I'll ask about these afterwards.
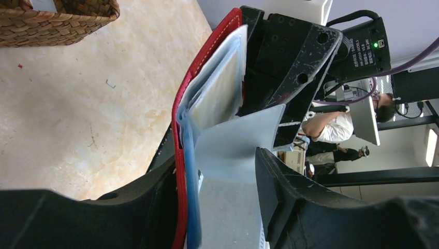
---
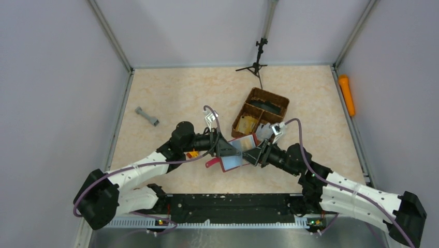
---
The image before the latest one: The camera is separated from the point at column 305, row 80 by 168 mm.
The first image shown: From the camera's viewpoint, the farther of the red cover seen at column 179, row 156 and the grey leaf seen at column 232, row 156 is the grey leaf.
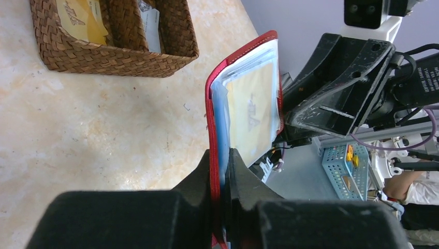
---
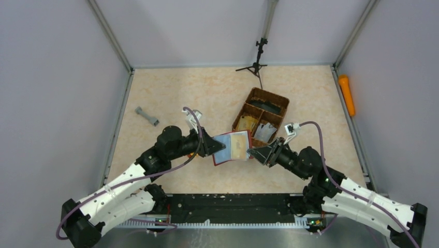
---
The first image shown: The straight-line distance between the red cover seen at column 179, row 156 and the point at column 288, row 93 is 97 mm.
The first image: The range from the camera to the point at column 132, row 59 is 357 mm.
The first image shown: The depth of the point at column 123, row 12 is 357 mm.
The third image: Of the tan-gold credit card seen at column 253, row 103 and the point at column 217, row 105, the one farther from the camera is the tan-gold credit card seen at column 253, row 103.
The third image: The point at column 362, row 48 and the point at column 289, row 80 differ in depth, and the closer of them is the point at column 362, row 48.
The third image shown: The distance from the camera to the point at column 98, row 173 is 283 mm.
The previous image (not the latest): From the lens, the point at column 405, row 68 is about 261 mm away.
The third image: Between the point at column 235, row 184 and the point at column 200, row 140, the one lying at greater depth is the point at column 200, row 140.
